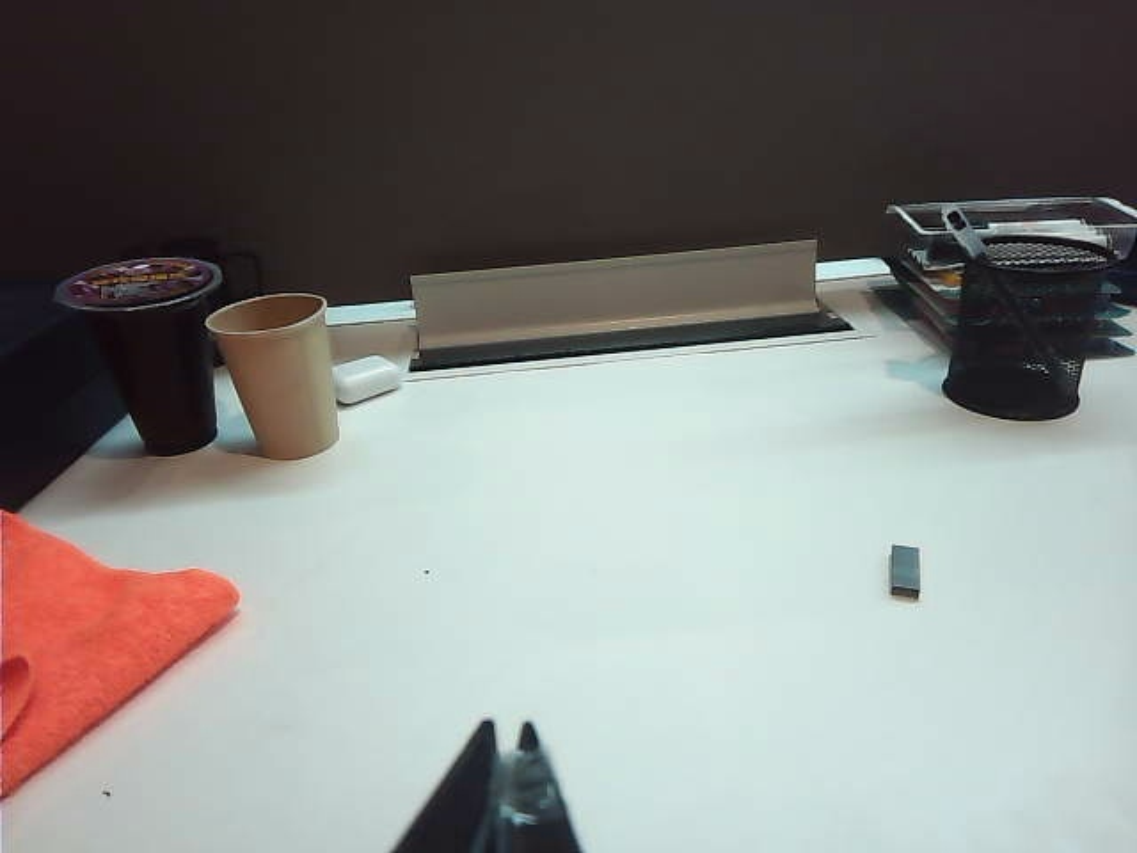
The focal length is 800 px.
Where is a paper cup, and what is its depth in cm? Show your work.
Location: (276, 374)
Edges: (264, 297), (283, 459)
Apparent span = √((283 - 264)² + (459 - 297)²) = 163 px
Real span ≈ 11.0 cm
Distance = focal length × real span / apparent span = 800 × 11.0 / 163 = 54.0 cm
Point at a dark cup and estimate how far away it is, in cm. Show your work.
Location: (150, 352)
Edges: (139, 260), (139, 434)
Apparent span = 434 - 260 = 174 px
Real span ≈ 11.6 cm
Distance = focal length × real span / apparent span = 800 × 11.6 / 174 = 53.3 cm
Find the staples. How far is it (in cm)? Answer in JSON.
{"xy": [906, 573], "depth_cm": 38.3}
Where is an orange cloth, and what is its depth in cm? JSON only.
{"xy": [80, 629], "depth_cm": 37.8}
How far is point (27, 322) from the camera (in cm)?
54.8
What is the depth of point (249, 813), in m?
0.294
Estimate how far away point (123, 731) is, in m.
0.333
